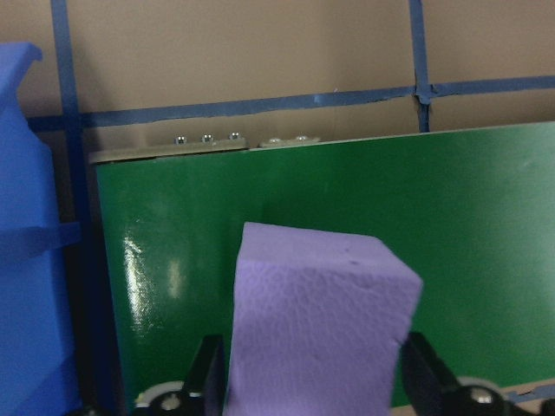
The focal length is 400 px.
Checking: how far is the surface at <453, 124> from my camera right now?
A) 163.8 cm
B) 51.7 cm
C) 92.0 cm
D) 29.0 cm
D
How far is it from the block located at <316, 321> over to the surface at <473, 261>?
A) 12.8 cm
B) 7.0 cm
A
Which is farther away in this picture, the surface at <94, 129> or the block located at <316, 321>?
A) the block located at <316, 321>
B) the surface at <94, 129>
B
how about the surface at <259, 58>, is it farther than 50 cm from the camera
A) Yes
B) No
B
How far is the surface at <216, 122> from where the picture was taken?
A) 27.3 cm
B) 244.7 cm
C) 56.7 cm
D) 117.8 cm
A
